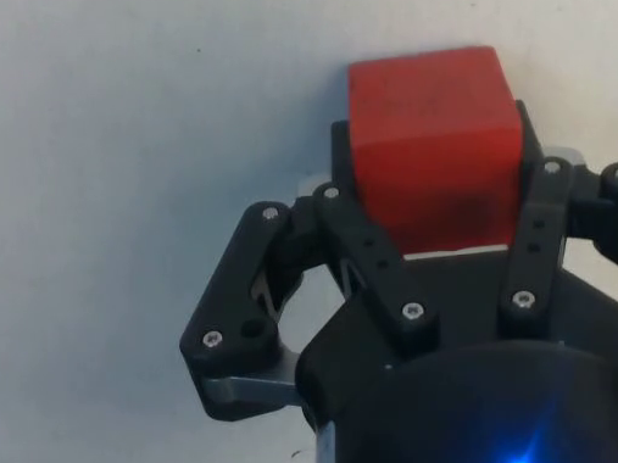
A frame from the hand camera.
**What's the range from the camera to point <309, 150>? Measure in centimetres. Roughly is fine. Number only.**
28

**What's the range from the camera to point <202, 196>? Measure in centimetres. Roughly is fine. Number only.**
30

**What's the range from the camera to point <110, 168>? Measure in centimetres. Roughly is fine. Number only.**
29

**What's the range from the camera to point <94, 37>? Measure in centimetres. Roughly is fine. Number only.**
26

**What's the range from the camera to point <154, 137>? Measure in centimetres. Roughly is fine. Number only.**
28

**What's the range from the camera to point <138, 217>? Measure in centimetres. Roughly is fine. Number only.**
31

